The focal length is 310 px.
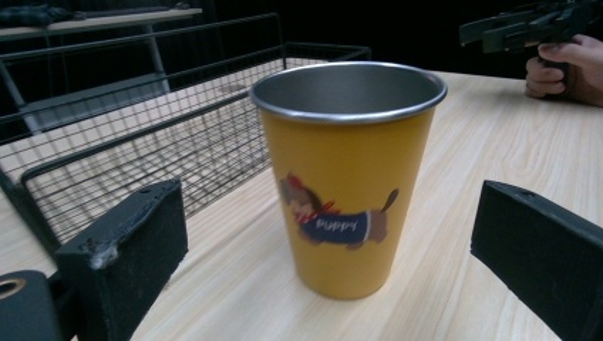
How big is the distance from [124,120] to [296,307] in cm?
40.2

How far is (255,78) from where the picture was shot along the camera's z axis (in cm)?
61.0

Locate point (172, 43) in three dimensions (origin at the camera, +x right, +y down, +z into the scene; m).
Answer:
(-1.012, -1.002, 2.413)

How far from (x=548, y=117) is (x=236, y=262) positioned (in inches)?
15.34

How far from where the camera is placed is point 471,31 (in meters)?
0.414

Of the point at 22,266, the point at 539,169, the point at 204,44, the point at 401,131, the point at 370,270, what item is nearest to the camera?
the point at 401,131

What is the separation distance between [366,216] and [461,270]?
0.305ft

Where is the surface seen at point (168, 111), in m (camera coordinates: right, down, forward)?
(-0.202, -0.090, 0.468)

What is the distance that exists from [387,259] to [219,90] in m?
0.474

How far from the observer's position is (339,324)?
159mm

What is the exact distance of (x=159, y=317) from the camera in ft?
0.559

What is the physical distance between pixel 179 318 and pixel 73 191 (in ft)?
0.648

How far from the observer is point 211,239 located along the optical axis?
0.222 meters

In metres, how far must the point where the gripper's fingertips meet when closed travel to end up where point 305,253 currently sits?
0.058

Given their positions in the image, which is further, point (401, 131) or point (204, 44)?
point (204, 44)

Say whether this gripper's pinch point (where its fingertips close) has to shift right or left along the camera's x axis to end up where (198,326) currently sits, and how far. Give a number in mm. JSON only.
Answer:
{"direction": "left", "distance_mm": 65}

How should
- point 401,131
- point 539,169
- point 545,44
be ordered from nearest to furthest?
point 401,131
point 539,169
point 545,44

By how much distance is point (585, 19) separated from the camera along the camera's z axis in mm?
330

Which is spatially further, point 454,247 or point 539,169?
point 539,169

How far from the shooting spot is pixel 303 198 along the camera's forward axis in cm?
13.5

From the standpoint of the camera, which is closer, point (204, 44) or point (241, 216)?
point (241, 216)

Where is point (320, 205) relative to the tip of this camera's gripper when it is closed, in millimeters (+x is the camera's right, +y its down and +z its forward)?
(-1, 7, 18)

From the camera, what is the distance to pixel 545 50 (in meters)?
0.343

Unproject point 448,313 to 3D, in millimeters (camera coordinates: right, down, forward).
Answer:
(77, 75, 161)

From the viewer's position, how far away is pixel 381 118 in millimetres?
104

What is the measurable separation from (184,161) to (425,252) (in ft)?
0.808

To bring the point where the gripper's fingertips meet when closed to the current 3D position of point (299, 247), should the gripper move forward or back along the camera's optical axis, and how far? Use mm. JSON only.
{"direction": "forward", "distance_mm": 48}
